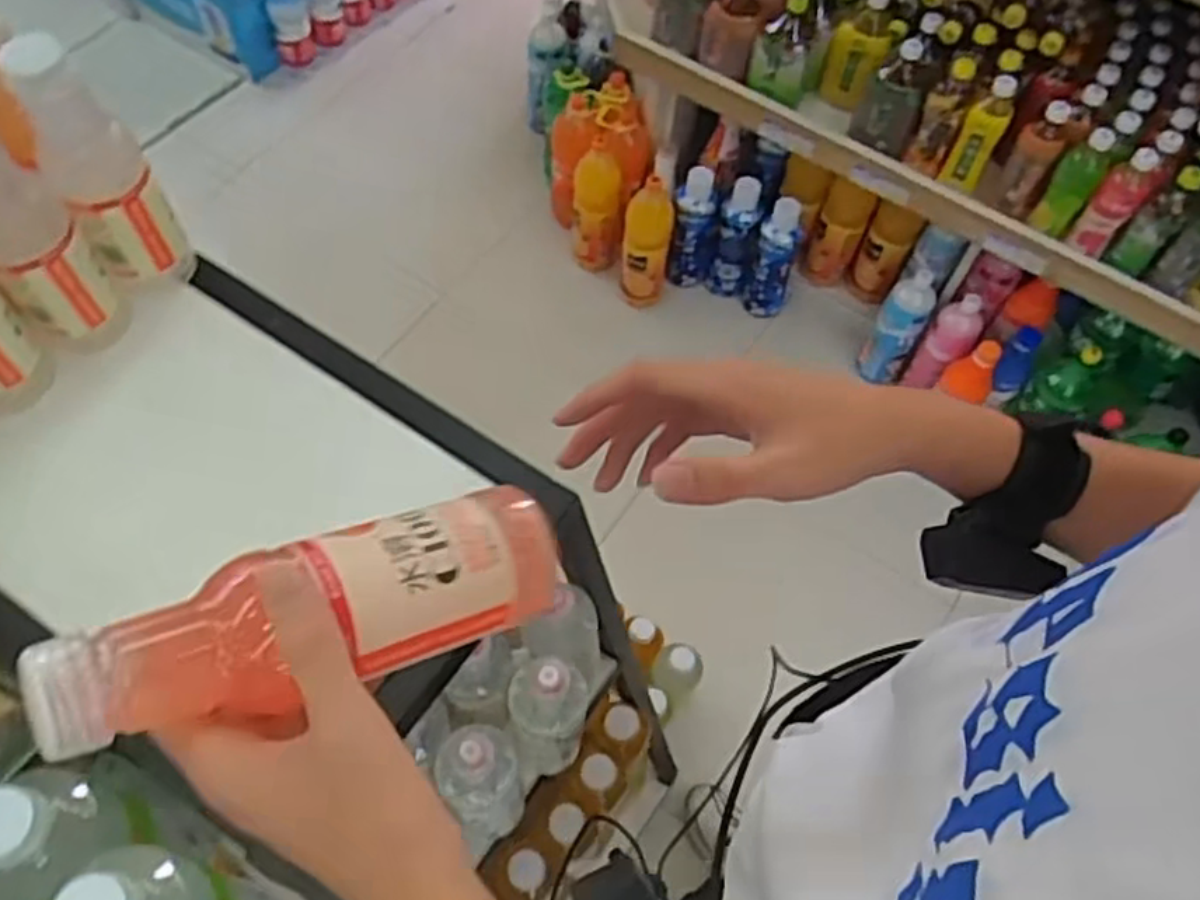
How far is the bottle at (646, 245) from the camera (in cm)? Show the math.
Edge pixels: (656, 166), (638, 307)
True size ≈ 28.8 cm
Size in the image = sqrt((656 - 638)^2 + (307 - 166)^2) = 142 px
Focal length ≈ 940 px
Distance = focal length * true size / size in the image = 940 * 28.8 / 142 = 190.6 cm
